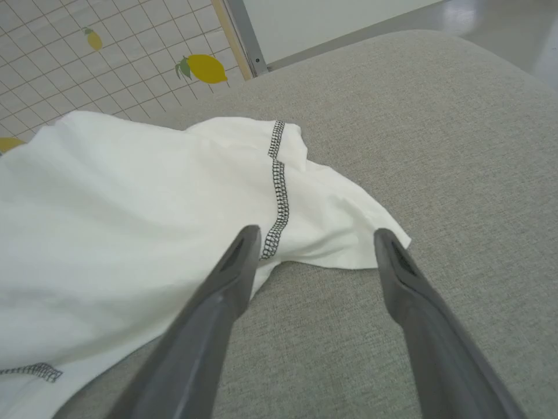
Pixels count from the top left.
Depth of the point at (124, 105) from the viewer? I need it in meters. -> 0.819 meters.
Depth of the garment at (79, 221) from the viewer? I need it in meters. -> 0.190 meters.
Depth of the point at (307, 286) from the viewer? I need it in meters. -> 0.172 meters.
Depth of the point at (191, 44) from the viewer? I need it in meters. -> 0.733 meters.
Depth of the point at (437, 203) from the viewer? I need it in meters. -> 0.185 meters.
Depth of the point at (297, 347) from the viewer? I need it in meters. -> 0.154 meters.
